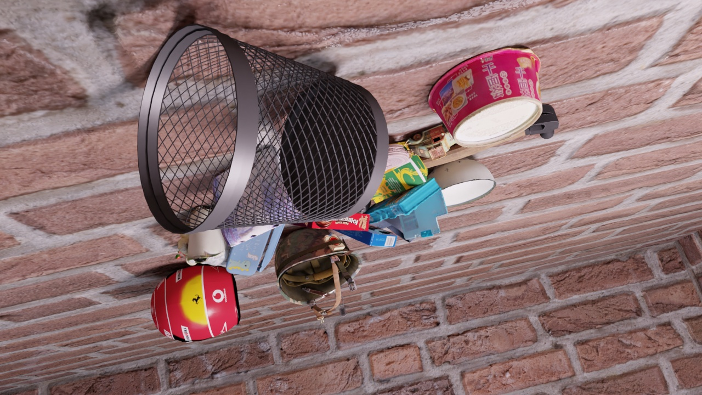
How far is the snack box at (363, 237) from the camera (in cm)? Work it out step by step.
Endpoints: (334, 230), (395, 234)
Real span ≈ 14.5 cm
Span in the image = √((395 − 334)² + (234 − 230)²) = 61 px
Focal length ≈ 500 px
Depth = focal length × real span ÷ span in the image = 500 × 14.5 ÷ 61 = 118.9 cm
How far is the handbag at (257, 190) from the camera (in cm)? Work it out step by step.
Endpoints: (222, 231), (292, 200)
Real span ≈ 13.0 cm
Span in the image = √((292 − 222)² + (231 − 200)²) = 77 px
Depth = focal length × real span ÷ span in the image = 500 × 13.0 ÷ 77 = 84.4 cm
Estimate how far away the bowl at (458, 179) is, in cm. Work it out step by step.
Endpoints: (442, 192), (492, 174)
Real span ≈ 11.3 cm
Span in the image = √((492 − 442)² + (192 − 174)²) = 53 px
Depth = focal length × real span ÷ span in the image = 500 × 11.3 ÷ 53 = 106.6 cm
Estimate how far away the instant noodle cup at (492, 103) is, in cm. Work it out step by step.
Endpoints: (428, 97), (540, 98)
Real span ≈ 17.5 cm
Span in the image = √((540 − 428)² + (98 − 97)²) = 112 px
Depth = focal length × real span ÷ span in the image = 500 × 17.5 ÷ 112 = 78.1 cm
